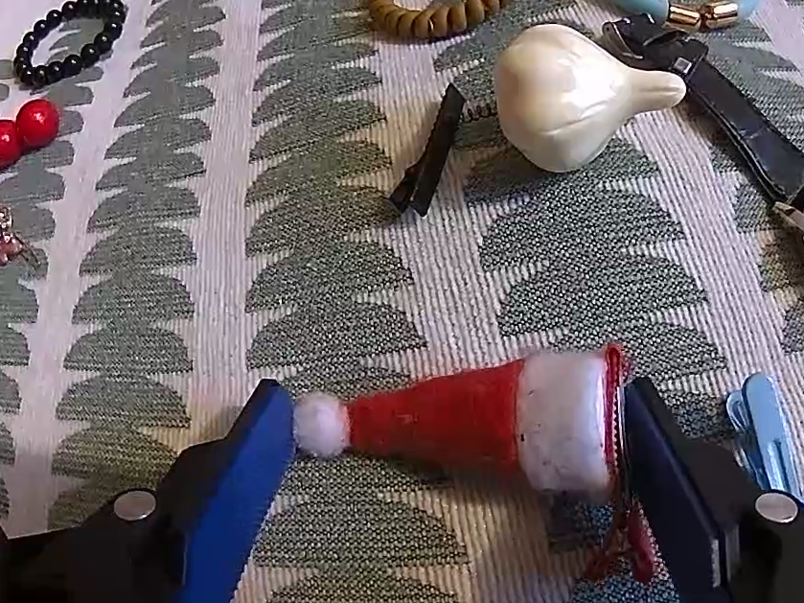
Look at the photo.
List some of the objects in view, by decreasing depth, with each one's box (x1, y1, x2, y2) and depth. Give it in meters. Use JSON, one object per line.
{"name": "black hair clip", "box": [389, 83, 465, 216], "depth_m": 0.143}
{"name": "white garlic bulb", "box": [494, 23, 686, 173], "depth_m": 0.118}

